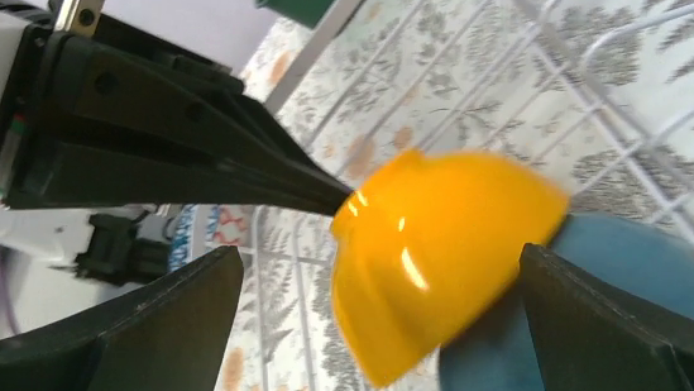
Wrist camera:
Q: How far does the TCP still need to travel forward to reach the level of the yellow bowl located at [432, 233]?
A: 1.2 centimetres
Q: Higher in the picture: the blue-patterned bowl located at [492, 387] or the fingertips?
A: The fingertips
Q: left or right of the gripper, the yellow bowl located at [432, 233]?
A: Right
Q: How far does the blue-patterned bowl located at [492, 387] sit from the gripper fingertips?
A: 6.2 centimetres
